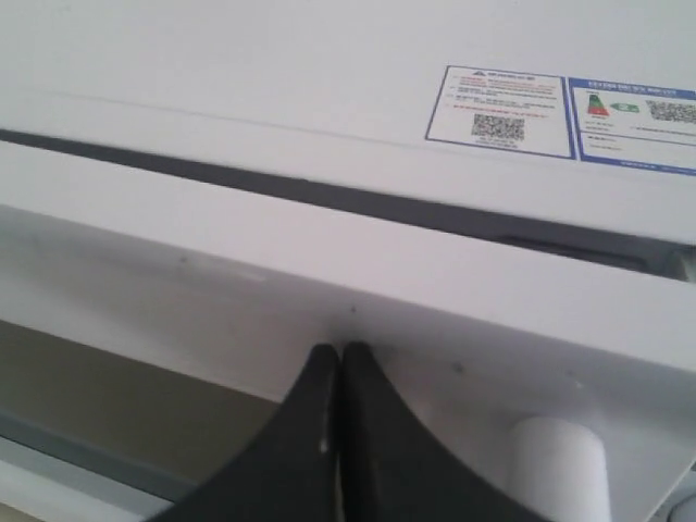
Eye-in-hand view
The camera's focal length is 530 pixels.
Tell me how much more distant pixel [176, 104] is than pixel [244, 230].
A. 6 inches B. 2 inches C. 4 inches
B.
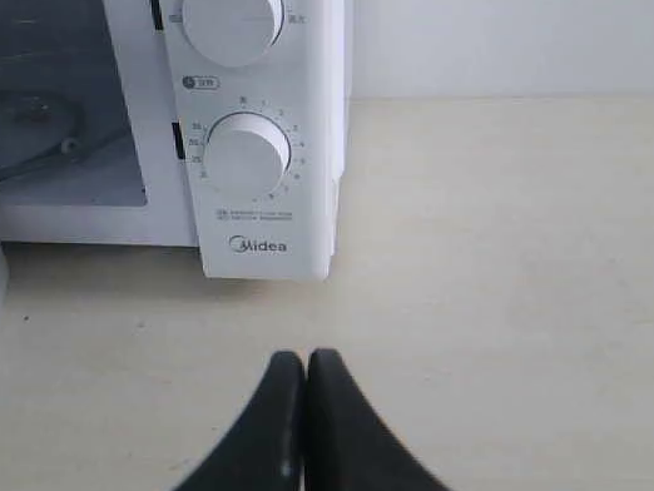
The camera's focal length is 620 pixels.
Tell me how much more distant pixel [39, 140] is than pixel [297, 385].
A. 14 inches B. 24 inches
A.
